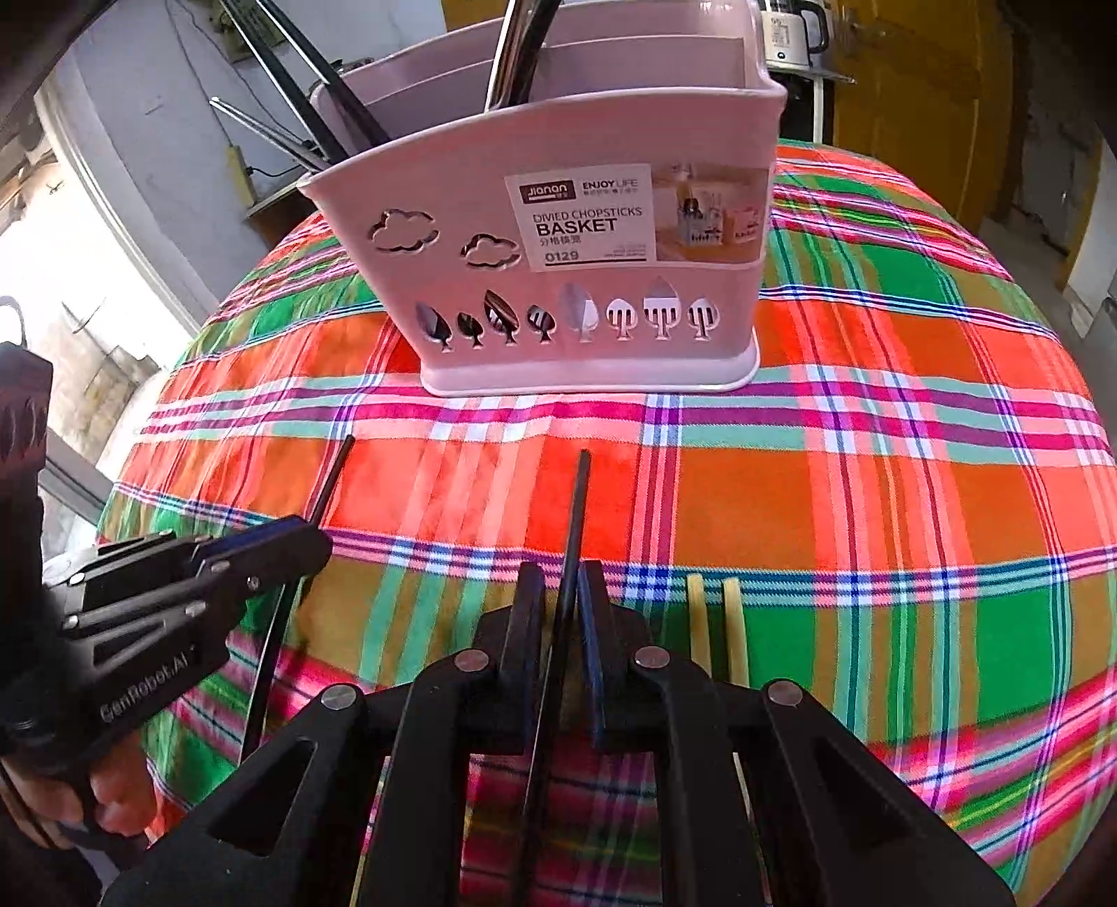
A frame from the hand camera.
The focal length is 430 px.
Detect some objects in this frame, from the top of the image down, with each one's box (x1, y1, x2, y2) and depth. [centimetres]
- pink plastic chopsticks basket: [302, 0, 785, 396]; 10.7 cm
- light wooden chopstick: [686, 574, 712, 677]; 10.7 cm
- light wooden chopstick: [723, 578, 748, 687]; 10.6 cm

